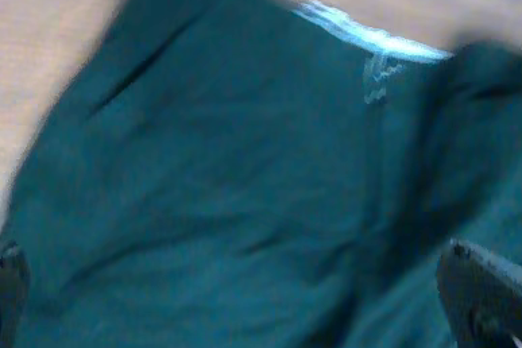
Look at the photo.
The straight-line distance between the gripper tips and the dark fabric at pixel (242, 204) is 286 millimetres.
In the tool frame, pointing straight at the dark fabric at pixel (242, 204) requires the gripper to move down.
